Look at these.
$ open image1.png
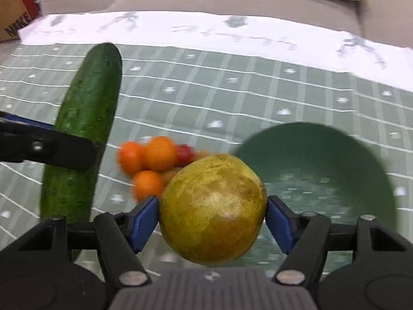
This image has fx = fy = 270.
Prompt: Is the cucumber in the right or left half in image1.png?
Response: Left.

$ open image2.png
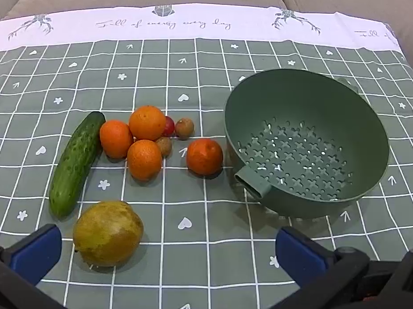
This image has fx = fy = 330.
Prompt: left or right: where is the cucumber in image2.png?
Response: Left.

